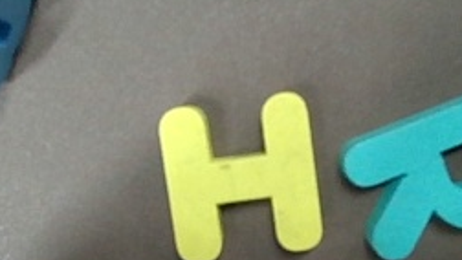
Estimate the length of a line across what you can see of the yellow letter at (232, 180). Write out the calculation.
Physical span ≈ 2.9 cm
Endpoints: (167, 190), (314, 169)
Span in the image = √((314 - 167)² + (190 - 169)²) = 148 px
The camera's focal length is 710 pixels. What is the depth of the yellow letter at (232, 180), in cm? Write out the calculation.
Distance from the camera = focal length × physical span / span in the image = 710 × 2.9 / 148 = 13.9 cm
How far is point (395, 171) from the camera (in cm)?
14.0
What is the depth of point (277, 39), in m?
0.143
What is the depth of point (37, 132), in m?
0.147
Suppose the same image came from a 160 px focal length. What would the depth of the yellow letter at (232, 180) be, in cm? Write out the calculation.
Distance from the camera = focal length × physical span / span in the image = 160 × 2.9 / 148 = 3.1 cm
